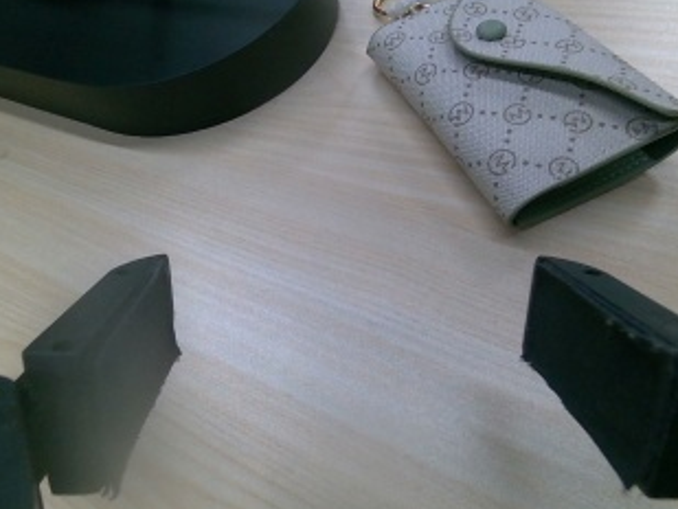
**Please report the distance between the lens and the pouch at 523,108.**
16.0cm.

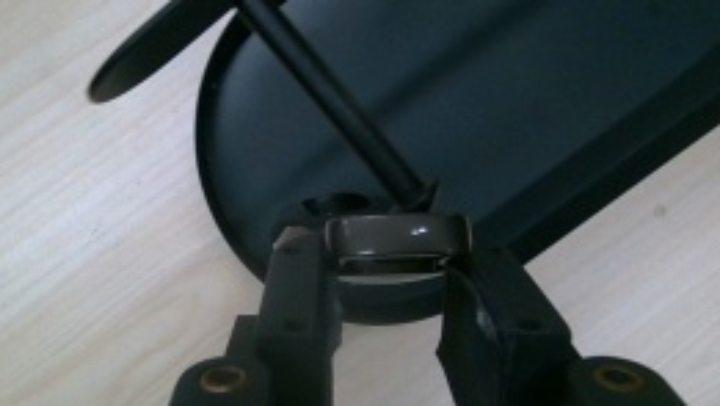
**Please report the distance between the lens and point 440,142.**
27.2cm.

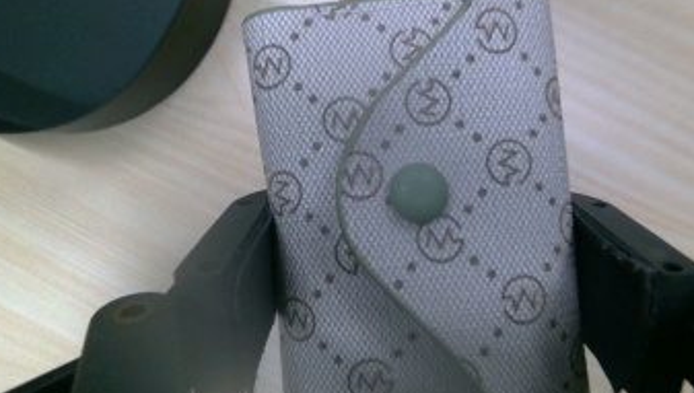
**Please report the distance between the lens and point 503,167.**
7.3cm.

